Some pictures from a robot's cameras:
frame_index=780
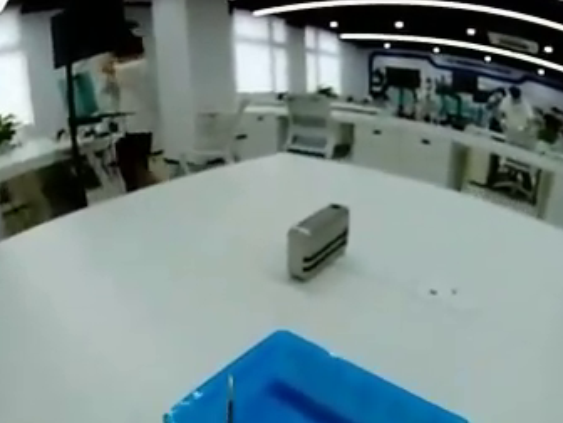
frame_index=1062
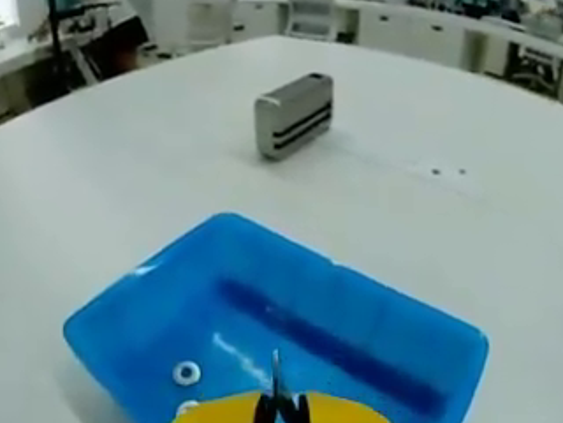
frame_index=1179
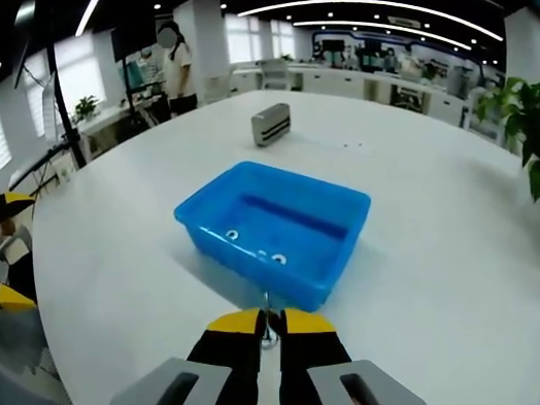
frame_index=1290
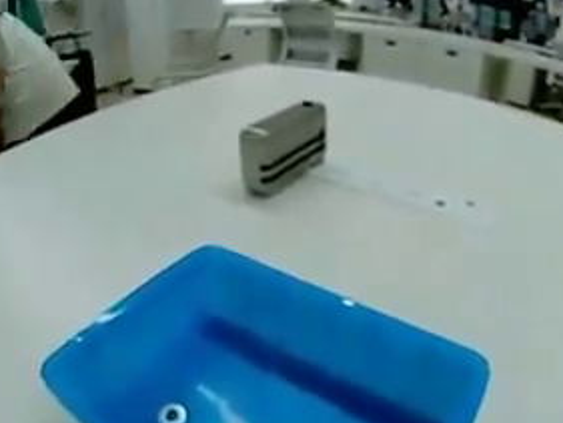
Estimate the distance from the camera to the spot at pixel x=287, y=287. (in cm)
21
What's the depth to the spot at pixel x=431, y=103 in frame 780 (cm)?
494
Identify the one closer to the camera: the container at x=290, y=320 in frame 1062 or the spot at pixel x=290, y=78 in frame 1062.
container at x=290, y=320 in frame 1062
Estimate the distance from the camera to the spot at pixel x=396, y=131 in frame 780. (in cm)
255
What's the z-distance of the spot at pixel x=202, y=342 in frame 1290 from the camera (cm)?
24
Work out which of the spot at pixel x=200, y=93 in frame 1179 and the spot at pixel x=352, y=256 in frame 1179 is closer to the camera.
spot at pixel x=352, y=256 in frame 1179
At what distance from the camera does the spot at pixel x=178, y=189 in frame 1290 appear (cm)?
43
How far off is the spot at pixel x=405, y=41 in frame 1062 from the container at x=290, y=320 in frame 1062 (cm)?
255
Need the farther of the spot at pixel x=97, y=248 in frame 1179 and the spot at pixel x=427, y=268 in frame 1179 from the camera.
spot at pixel x=97, y=248 in frame 1179
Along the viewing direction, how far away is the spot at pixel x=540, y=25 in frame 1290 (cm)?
405
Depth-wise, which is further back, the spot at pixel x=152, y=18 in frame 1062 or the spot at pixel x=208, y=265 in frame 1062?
spot at pixel x=152, y=18 in frame 1062
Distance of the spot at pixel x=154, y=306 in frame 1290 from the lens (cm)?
21
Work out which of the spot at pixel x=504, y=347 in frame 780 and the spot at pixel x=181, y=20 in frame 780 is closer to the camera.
spot at pixel x=504, y=347 in frame 780
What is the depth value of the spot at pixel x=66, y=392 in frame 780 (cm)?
24
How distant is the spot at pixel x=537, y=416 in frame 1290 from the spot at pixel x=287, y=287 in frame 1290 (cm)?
16
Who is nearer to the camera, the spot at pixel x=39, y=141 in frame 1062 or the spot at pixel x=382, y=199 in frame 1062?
spot at pixel x=382, y=199 in frame 1062
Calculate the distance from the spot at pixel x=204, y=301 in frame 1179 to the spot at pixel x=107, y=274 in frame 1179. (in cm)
14
